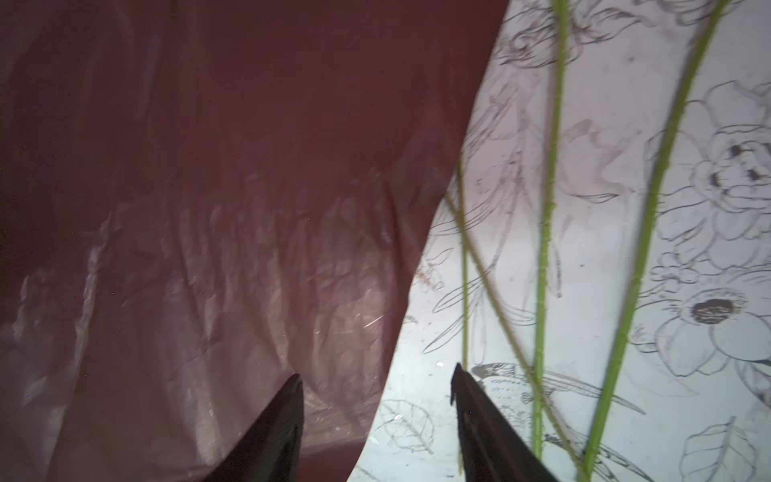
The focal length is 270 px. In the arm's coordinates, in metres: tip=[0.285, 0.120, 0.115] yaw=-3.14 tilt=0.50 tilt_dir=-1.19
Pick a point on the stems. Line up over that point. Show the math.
Stems: pixel (546, 233)
Going straight down, the gripper lands at: (403, 307)
Error right in the image ≈ 0.096 m
Error up in the image ≈ 0.051 m
Image right, in the arm's axes = (cos(yaw), sin(yaw)) = (cos(-3.14), sin(-3.14)) = (-1.000, -0.002)
Image up, in the arm's axes = (-sin(yaw), cos(yaw)) = (0.002, -1.000)
Move = error right × image right + error up × image up = 0.096 × (-1.000, -0.002) + 0.051 × (0.002, -1.000) = (-0.096, -0.051) m
Goal = tip + move = (0.285, 0.120) + (-0.096, -0.051) = (0.189, 0.069) m
Distance to move = √((-0.096)² + (-0.051)²) = 0.109 m
Lined up before the move (within 0.02 m)? 0.109 ≥ 0.02, so no
